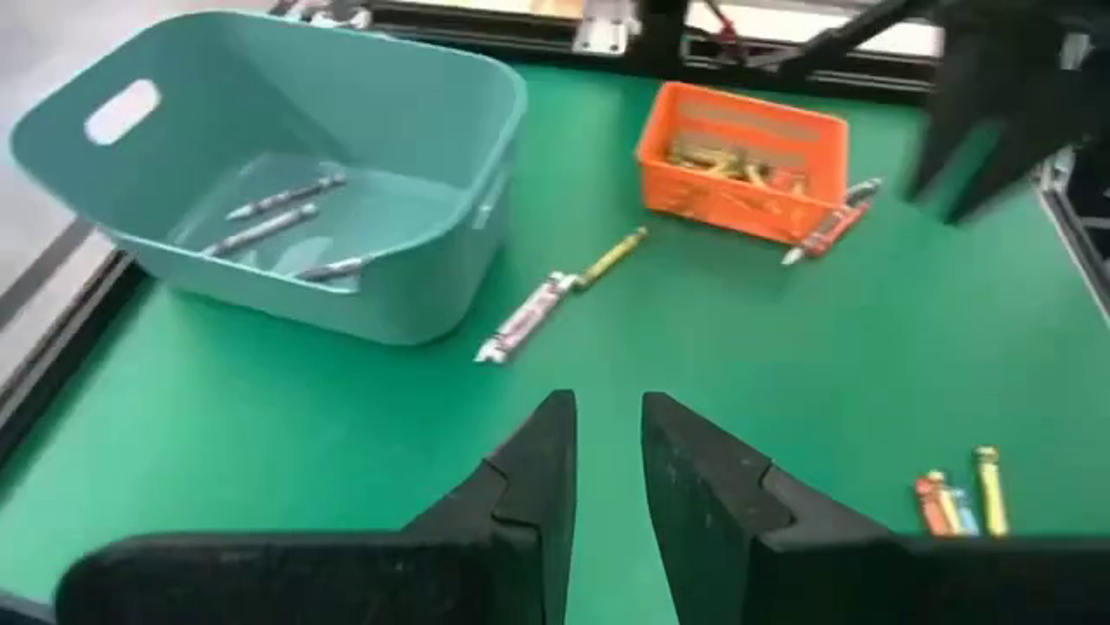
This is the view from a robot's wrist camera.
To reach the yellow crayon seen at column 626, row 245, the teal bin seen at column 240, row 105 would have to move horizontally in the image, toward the right.
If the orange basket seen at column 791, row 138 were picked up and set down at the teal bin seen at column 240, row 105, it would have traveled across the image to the left.
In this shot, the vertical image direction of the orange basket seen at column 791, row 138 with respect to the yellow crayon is up.
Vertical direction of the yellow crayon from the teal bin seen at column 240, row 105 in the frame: down
